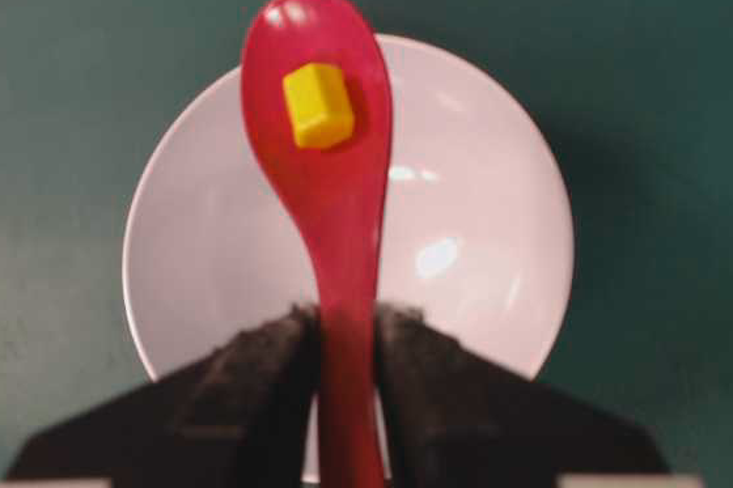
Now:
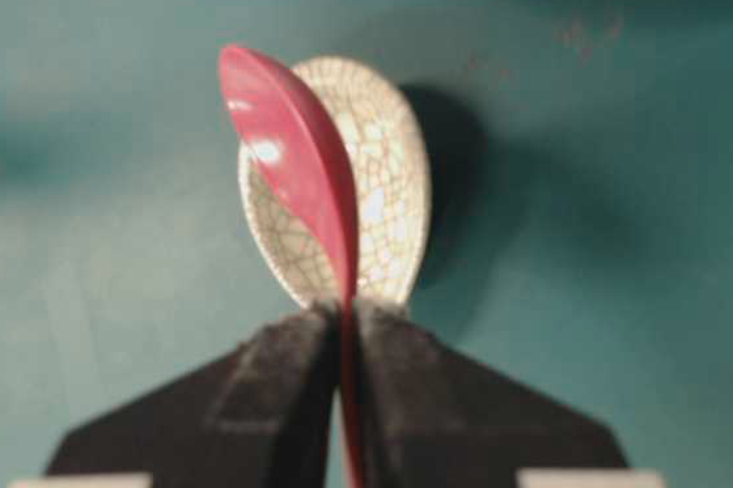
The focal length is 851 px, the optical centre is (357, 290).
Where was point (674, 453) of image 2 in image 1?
out of view
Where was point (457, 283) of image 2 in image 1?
out of view
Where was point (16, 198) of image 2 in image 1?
out of view
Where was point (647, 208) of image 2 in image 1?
out of view
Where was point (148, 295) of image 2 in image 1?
out of view
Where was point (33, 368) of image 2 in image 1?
out of view
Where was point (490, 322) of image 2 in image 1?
out of view
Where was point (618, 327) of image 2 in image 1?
out of view
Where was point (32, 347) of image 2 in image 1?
out of view
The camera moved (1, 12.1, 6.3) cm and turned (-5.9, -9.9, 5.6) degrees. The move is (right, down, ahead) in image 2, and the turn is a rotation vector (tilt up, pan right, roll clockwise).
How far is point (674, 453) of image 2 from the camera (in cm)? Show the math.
Match in image 1: out of view, so can't triangulate
Estimated depth ≈ 24.9 cm
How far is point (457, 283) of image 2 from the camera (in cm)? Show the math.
Match in image 1: out of view, so can't triangulate
Estimated depth ≈ 27.5 cm
